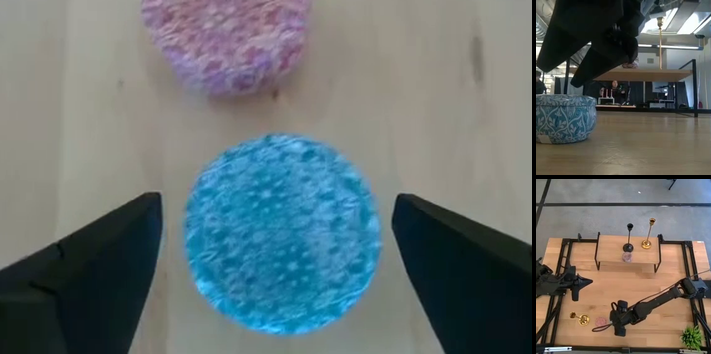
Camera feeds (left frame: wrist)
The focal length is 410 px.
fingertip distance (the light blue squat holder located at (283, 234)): 0.6 centimetres
